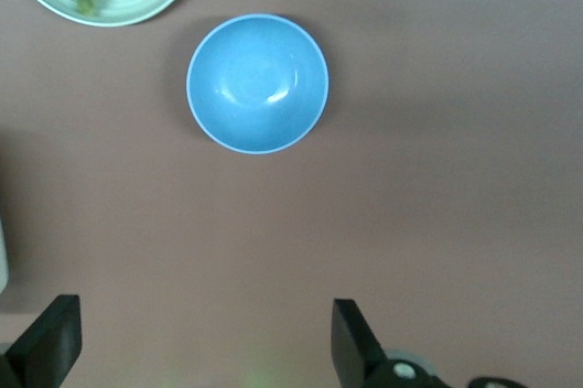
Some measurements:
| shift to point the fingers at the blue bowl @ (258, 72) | 1.4 inches right and 5.0 inches up. |
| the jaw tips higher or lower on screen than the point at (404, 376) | Higher. |
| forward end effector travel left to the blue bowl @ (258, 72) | 11.3 inches. |
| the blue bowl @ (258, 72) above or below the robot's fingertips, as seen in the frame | Above. |
